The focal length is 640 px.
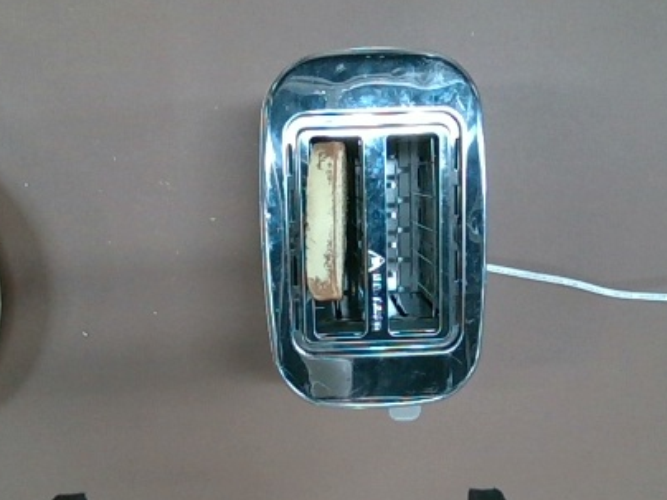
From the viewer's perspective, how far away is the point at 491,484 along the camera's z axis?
0.657 m

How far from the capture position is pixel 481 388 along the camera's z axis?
64.3 cm

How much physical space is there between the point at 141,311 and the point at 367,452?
270 mm

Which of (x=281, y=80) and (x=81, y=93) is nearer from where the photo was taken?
(x=281, y=80)

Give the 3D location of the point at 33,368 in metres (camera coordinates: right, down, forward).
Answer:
(-0.303, 0.120, 0.634)

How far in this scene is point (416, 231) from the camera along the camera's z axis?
0.543 metres

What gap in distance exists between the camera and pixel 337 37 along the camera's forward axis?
598 mm

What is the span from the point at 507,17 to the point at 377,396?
1.230 ft

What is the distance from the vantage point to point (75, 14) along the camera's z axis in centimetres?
59.1

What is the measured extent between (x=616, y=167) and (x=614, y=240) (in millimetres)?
70

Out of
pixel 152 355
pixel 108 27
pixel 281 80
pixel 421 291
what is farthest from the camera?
pixel 152 355

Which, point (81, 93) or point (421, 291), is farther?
point (81, 93)

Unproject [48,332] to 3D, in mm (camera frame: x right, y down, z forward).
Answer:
(-285, 83, 629)

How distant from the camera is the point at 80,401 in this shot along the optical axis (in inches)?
25.13

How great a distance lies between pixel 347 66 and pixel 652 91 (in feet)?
1.136

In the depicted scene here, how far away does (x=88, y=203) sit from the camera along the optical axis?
2.014ft

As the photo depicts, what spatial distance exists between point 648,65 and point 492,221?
204mm

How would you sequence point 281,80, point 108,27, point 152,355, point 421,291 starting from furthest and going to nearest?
point 152,355 > point 108,27 > point 421,291 > point 281,80

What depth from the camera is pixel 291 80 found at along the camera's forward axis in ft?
1.397

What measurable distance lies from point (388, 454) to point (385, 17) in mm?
429

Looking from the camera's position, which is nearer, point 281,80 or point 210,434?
point 281,80

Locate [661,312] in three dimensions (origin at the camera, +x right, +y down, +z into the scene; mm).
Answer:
(326, 63, 636)

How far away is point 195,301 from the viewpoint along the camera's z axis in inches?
24.69
